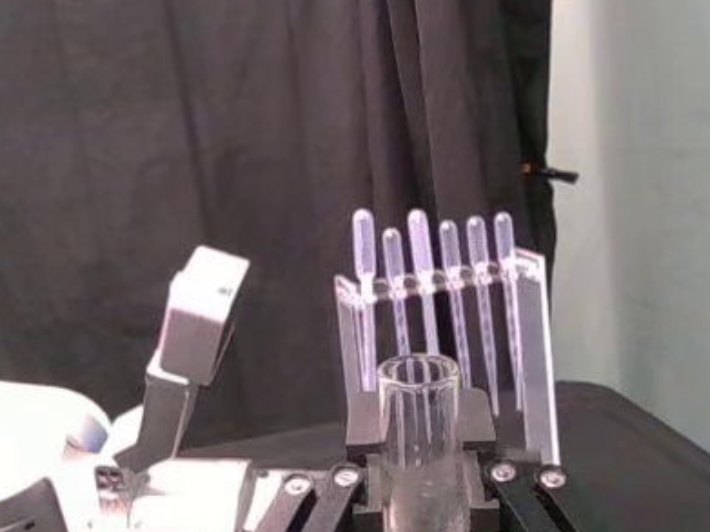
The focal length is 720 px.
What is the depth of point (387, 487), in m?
0.148
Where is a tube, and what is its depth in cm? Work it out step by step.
Position in the image: (411, 449)
Edge pixels: (382, 458), (460, 455)
Size in the image = √((460 - 382)² + (458 - 455)²) = 78 px
Actual size ≈ 1.6 cm
Distance = focal length · actual size / size in the image = 720 · 1.6 / 78 = 14.8 cm
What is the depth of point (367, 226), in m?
0.520
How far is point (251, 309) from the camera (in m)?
1.223
